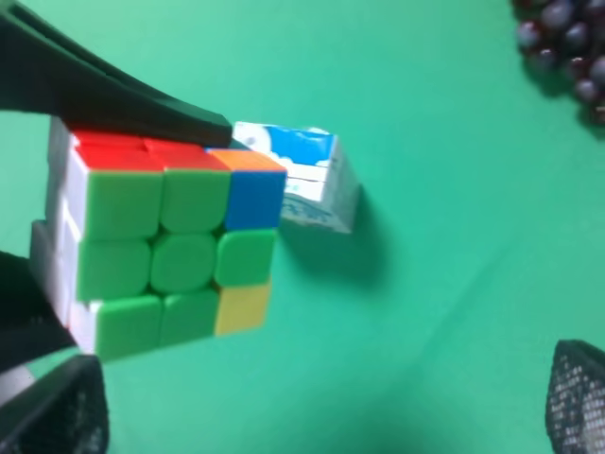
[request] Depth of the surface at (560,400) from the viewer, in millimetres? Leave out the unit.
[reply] 113
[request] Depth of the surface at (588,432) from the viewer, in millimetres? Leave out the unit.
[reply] 103
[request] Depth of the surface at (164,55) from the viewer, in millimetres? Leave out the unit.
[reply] 471
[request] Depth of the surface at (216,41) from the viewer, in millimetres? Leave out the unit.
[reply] 463
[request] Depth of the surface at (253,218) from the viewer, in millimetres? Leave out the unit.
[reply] 176
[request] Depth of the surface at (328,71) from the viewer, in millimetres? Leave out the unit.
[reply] 442
